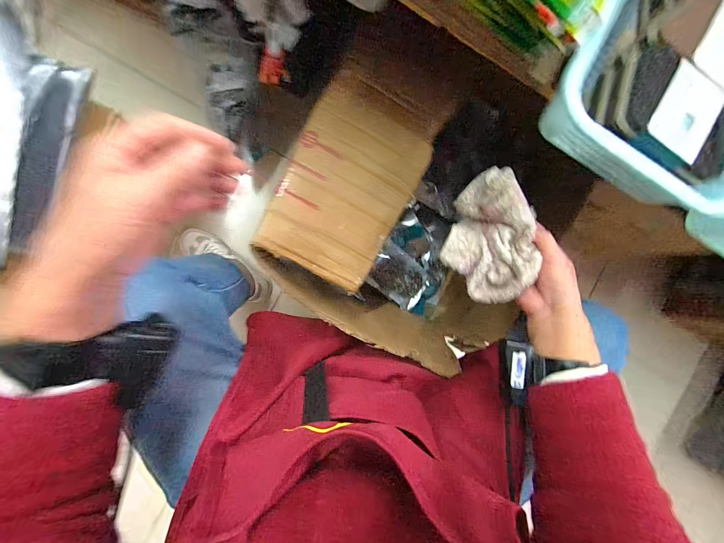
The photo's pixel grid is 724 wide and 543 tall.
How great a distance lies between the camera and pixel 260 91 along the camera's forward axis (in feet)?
2.083

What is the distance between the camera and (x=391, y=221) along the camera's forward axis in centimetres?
48.6

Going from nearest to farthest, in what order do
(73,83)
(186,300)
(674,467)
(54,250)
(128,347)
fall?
1. (54,250)
2. (128,347)
3. (186,300)
4. (73,83)
5. (674,467)

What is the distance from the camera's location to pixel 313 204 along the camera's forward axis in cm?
47.5

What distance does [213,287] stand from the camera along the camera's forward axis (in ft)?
1.440

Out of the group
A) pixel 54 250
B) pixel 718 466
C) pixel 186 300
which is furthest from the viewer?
pixel 718 466

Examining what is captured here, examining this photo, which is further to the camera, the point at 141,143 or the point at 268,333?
the point at 268,333

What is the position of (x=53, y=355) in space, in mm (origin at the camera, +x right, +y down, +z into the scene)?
(-192, 52, 192)

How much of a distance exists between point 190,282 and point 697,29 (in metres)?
0.600

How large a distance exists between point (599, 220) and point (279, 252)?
902 mm

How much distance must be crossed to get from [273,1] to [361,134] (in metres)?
0.206

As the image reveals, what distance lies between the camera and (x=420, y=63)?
475 millimetres

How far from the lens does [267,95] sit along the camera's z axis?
2.131 feet

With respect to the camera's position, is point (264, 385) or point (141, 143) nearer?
point (141, 143)

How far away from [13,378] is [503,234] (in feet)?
1.450

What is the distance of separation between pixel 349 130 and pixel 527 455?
1.615 feet

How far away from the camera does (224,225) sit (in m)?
0.805

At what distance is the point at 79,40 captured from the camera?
749 millimetres

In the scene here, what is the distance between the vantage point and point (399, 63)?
0.478 meters

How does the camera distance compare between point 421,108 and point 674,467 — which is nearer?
point 421,108

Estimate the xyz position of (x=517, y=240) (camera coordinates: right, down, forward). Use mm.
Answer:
(184, -37, 366)

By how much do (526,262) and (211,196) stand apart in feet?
2.370

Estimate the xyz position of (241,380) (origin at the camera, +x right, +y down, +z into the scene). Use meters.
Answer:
(-0.143, 0.129, 0.367)
